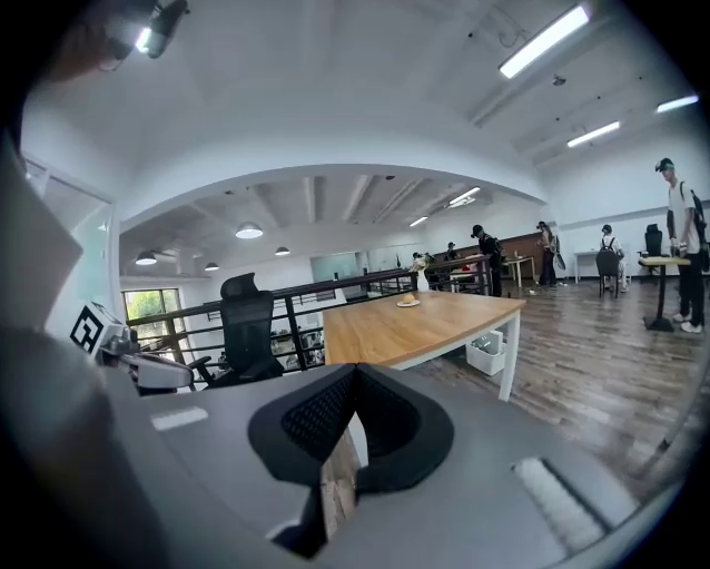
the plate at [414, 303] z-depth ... 1.1 metres
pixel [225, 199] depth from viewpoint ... 3.5 metres
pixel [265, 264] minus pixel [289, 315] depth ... 4.5 metres
